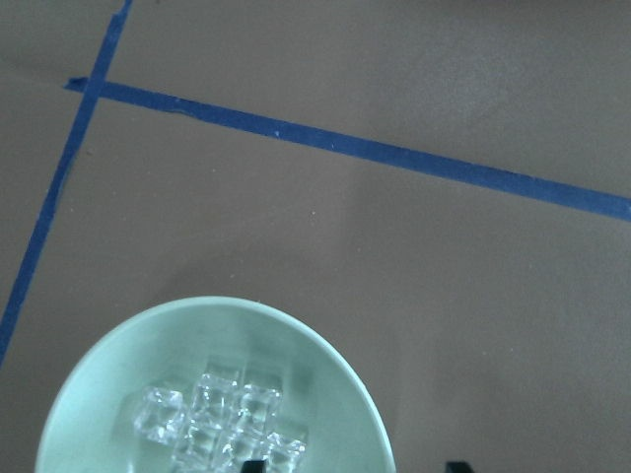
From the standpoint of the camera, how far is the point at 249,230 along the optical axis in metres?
0.23

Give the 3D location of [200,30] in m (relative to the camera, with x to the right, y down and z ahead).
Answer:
(-0.065, -0.115, 0.255)

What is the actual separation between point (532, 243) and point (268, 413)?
14.5 centimetres

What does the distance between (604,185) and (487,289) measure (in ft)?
0.23

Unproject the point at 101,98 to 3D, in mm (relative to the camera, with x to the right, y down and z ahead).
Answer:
(-122, -78, 259)

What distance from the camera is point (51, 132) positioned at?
0.854 ft

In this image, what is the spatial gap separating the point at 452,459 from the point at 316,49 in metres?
0.21

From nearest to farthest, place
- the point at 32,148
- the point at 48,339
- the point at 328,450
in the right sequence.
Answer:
the point at 328,450 < the point at 48,339 < the point at 32,148

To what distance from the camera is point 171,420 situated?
0.21 metres

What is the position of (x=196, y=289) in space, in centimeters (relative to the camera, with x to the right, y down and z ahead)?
(-6.1, 2.8, 23.2)

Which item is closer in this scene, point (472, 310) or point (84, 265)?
point (472, 310)

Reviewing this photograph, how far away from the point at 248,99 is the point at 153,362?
0.461 feet

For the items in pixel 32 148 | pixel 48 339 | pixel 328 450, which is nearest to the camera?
pixel 328 450

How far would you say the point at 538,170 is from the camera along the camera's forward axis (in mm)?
214

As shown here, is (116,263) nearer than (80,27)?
Yes

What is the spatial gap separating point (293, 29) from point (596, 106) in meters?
0.16

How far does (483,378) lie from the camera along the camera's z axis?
20.4 centimetres

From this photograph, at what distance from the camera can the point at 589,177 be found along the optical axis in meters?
0.21

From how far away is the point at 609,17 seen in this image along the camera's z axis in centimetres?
21.9

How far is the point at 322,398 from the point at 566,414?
0.11m

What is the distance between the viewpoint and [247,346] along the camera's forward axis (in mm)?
216

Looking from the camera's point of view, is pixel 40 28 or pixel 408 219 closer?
pixel 408 219

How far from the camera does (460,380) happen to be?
20.5 cm
